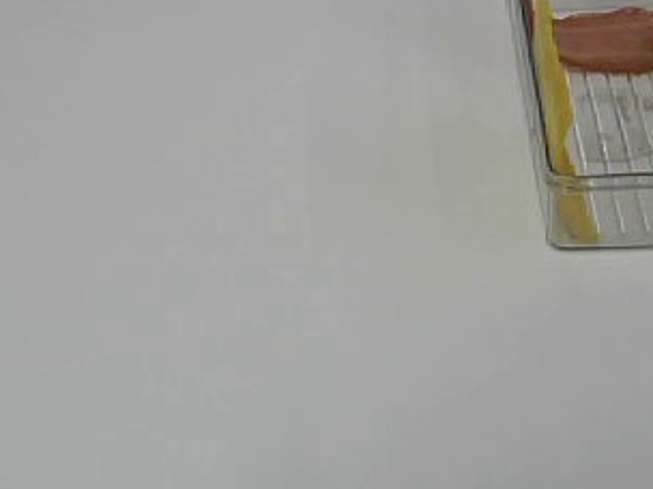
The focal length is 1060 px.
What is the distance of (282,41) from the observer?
0.575 metres

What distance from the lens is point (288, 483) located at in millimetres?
396

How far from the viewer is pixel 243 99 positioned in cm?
54.6

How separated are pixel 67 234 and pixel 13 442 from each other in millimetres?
110

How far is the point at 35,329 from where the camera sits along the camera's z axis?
0.453 meters

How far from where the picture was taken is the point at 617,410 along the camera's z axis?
0.409 meters

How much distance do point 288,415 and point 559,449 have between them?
10.6cm

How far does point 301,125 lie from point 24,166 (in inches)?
5.33

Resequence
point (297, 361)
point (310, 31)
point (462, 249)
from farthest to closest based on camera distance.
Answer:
point (310, 31), point (462, 249), point (297, 361)

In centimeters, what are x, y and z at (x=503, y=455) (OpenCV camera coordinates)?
(6.7, 8.0, 39.8)

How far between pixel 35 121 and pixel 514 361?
0.273 m

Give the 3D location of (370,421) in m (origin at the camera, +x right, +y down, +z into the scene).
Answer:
(0.017, 0.069, 0.412)

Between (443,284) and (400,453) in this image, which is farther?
(443,284)

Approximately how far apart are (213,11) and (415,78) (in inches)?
4.95

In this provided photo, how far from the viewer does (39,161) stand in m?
0.523

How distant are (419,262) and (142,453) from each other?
0.476ft

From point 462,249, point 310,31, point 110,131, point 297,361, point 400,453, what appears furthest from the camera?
point 310,31

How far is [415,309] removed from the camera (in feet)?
1.470

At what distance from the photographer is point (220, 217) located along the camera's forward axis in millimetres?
491

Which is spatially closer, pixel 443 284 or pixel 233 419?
pixel 233 419

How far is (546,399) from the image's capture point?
41.4cm

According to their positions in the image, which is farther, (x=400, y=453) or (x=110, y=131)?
(x=110, y=131)

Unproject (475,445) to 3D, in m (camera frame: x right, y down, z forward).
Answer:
(0.057, 0.077, 0.402)
